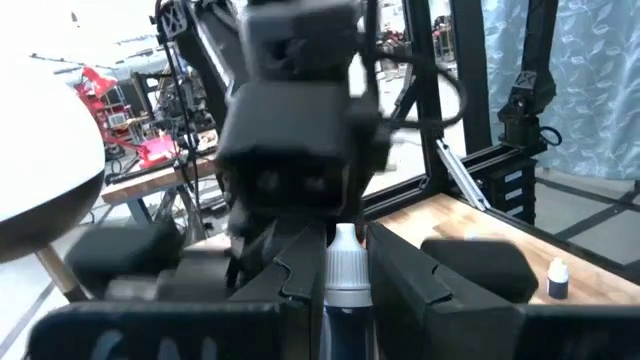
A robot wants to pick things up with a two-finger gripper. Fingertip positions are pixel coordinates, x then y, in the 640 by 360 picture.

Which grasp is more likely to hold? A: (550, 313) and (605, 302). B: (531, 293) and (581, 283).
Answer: B

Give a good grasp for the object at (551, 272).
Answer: [[536, 284], [579, 291]]

